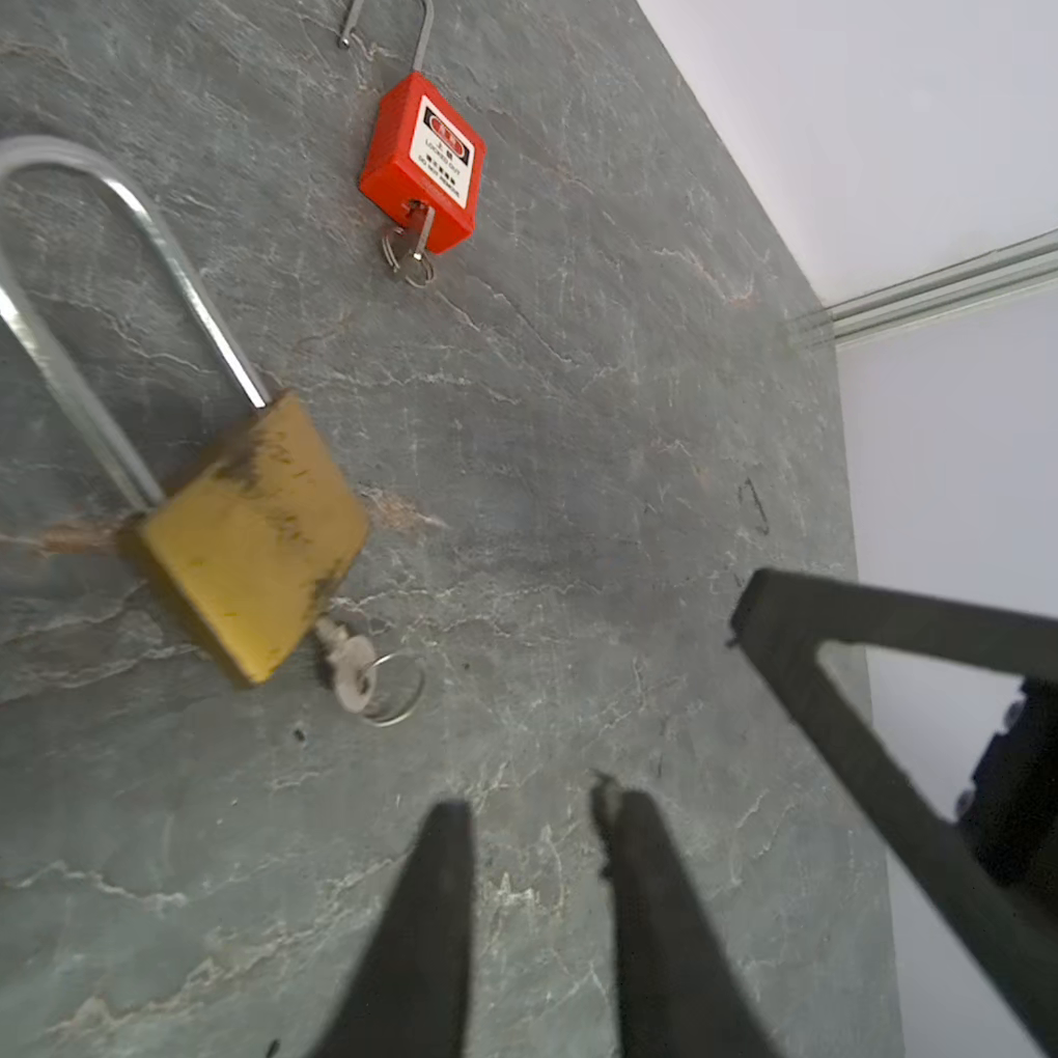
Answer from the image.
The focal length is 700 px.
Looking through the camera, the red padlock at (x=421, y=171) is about 9.4 inches away.
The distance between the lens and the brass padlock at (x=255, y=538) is 6.5 inches.
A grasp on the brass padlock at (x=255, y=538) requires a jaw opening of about 1.8 inches.
